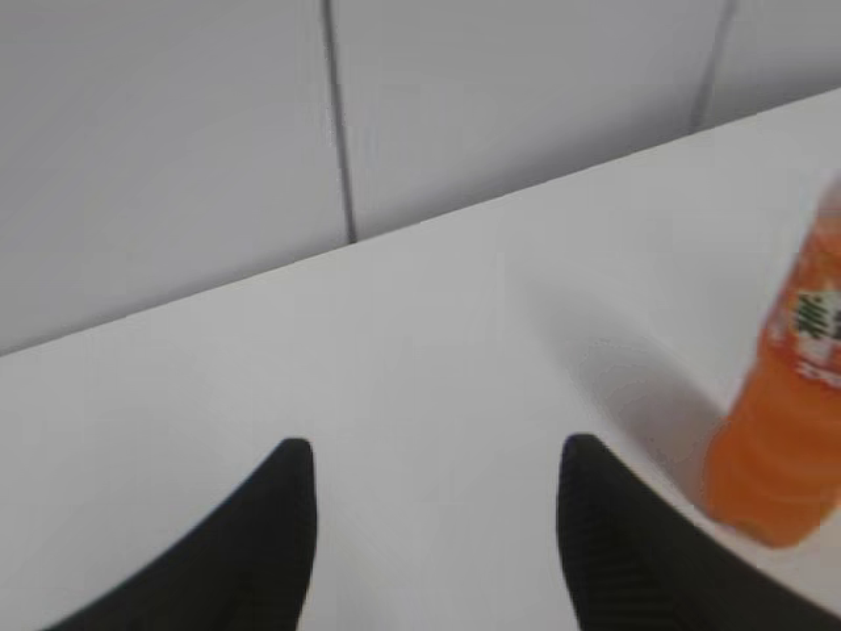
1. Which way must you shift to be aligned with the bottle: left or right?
right
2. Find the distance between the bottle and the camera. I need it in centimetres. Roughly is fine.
approx. 29 cm
